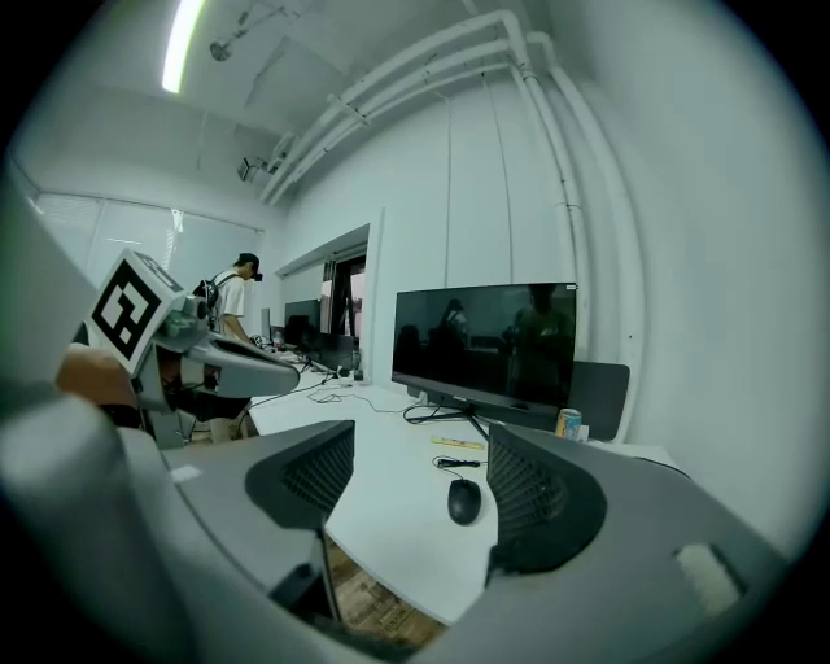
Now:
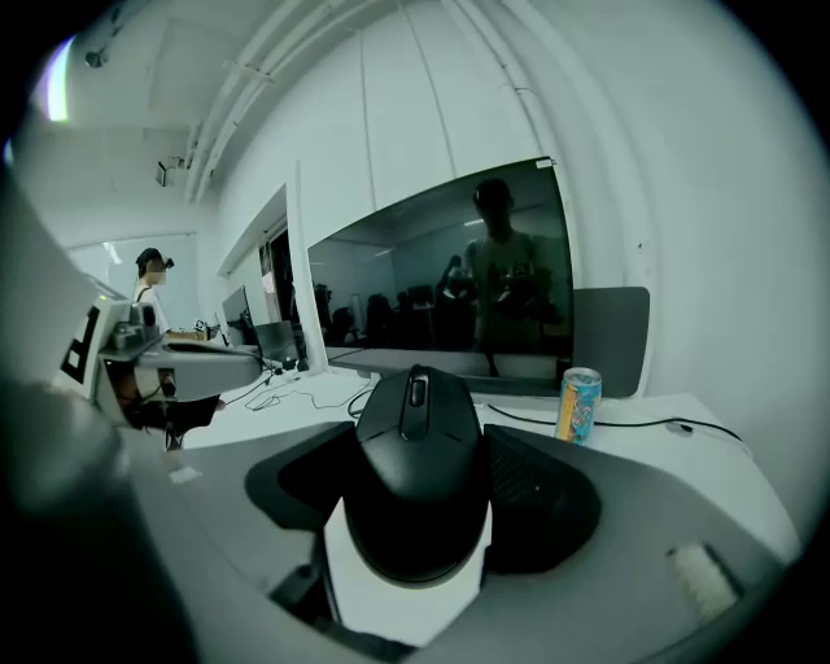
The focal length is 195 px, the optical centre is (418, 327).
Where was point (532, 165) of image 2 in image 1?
[564, 285]
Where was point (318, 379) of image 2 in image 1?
[369, 389]
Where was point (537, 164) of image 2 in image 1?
[567, 286]
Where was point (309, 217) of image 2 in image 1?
[386, 258]
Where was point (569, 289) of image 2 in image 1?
[572, 359]
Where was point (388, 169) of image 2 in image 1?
[461, 242]
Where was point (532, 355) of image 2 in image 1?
[543, 397]
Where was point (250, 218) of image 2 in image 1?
[326, 239]
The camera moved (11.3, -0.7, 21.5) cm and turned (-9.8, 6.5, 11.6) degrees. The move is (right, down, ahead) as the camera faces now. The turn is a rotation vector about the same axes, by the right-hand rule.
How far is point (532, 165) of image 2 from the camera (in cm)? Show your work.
In image 1: (564, 285)
Lens distortion: too large to triangulate
Depth by eye: about 21.4 cm
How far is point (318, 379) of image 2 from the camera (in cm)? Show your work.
In image 1: (369, 389)
Lens distortion: too large to triangulate
Depth by eye: about 73.7 cm
